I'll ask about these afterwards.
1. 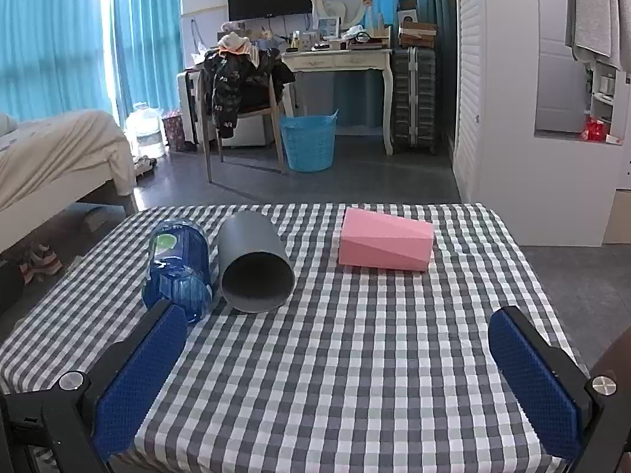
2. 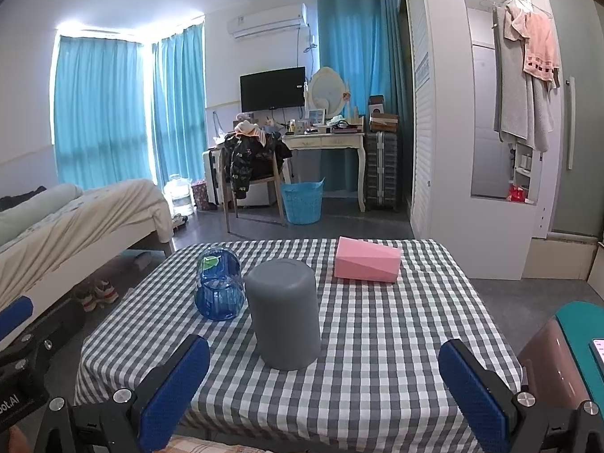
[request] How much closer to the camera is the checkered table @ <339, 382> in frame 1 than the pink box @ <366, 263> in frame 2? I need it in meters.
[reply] 0.142
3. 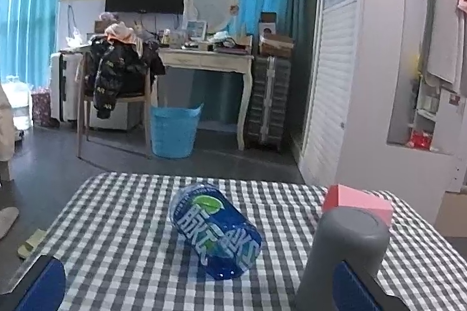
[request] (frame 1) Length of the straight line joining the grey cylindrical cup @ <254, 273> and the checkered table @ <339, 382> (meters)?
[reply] 0.161
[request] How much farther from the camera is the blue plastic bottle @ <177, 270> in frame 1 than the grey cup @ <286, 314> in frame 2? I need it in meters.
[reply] 0.060
